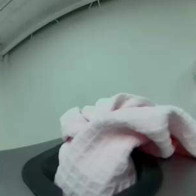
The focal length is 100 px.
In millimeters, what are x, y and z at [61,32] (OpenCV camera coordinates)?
(-652, -1153, 1458)

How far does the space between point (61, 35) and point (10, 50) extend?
1548 mm

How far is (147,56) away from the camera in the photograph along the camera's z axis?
1.209m

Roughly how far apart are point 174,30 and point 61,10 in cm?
191.0

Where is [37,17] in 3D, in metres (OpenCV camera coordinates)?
(-1.066, -1.401, 1.215)

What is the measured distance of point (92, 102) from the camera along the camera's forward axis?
1341mm

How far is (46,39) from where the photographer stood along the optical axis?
151.4 centimetres

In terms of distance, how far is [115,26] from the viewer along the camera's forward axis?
1.290m

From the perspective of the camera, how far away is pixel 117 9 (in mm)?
1279

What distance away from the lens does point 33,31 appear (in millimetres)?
1442

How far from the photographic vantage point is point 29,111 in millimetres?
1523

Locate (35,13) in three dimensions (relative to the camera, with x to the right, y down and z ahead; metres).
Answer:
(-1.070, -1.417, 1.144)

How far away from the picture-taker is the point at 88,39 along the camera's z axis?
4.480 ft

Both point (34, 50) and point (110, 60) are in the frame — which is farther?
point (34, 50)

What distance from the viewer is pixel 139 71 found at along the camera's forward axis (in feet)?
4.053

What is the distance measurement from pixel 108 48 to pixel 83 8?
1031 mm

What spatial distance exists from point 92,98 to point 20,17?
1.876 metres

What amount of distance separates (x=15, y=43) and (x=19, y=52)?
0.216 metres

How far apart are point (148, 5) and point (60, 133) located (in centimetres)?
257.6

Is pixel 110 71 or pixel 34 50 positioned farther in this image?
pixel 34 50
